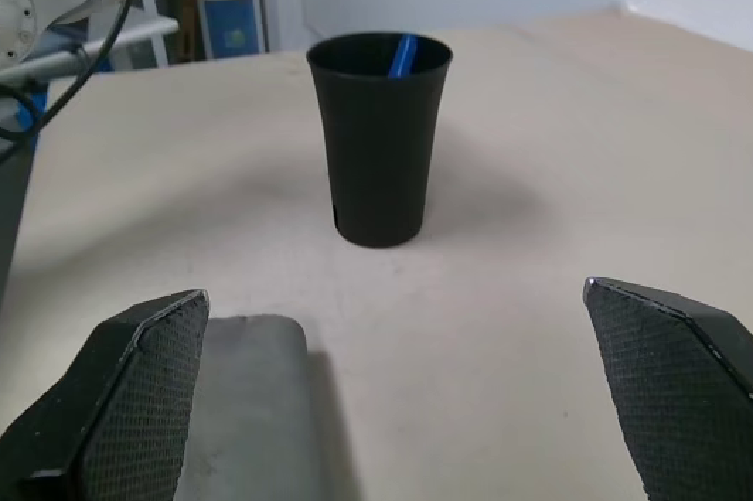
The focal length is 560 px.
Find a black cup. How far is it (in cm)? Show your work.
Location: (388, 160)
Edges: (346, 240), (384, 32)
Span in pixels = √((384 - 346)² + (240 - 32)²) = 211 px
True span ≈ 13.0 cm
Distance = focal length × true span / span in pixels = 560 × 13.0 / 211 = 34.5 cm
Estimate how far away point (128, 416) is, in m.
0.067
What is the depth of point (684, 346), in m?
0.073
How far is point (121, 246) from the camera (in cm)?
36.8
